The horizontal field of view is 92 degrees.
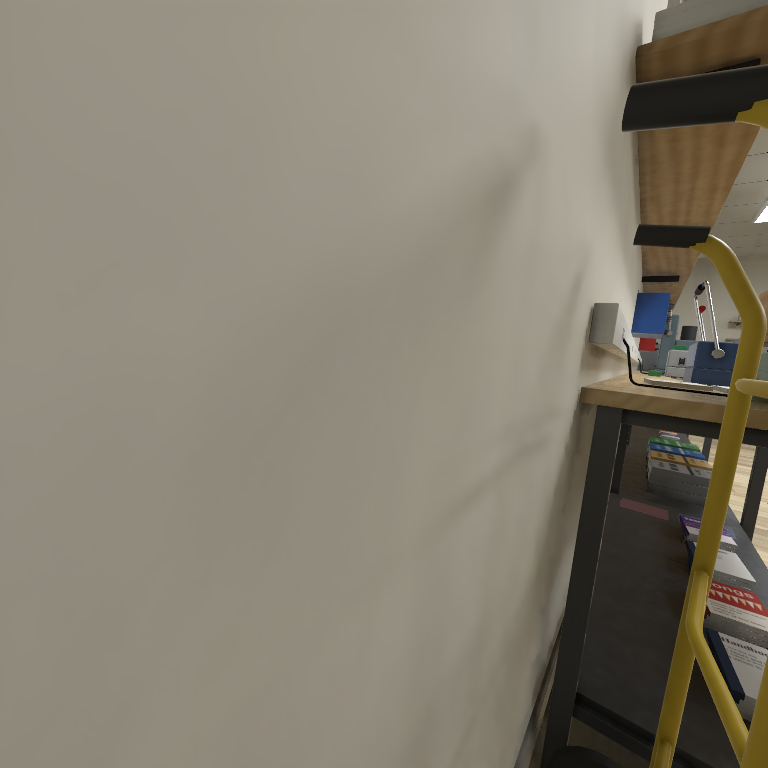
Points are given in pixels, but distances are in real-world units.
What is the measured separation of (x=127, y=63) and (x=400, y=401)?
155mm

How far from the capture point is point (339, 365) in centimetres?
15.4

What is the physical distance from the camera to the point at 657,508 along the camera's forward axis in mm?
1888

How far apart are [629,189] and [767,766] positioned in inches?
46.37

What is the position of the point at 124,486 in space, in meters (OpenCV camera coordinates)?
(-0.066, 0.026, 0.094)

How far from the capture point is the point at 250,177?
11.0cm

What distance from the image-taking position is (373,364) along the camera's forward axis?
173 millimetres

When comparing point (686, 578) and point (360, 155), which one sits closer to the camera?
point (360, 155)

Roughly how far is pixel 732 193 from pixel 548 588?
17.028 ft

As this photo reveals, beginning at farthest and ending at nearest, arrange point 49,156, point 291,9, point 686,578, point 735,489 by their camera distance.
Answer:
point 735,489 → point 686,578 → point 291,9 → point 49,156

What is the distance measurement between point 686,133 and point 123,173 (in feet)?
4.348

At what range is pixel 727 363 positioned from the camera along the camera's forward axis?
4.362 ft

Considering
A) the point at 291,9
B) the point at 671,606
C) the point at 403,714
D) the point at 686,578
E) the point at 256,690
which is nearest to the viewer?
the point at 291,9

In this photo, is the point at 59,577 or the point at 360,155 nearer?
the point at 59,577

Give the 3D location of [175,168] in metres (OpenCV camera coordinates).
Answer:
(-0.053, -0.055, 0.093)

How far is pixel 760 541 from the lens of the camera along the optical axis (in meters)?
2.123

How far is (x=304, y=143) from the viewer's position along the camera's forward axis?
12.4cm

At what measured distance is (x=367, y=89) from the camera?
0.145 m

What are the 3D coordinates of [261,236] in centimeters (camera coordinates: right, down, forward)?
(-3.9, -4.7, 11.6)

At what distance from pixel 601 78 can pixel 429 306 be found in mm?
550

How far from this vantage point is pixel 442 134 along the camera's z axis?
194 mm

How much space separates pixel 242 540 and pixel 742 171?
5.215m

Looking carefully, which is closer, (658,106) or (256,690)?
(256,690)
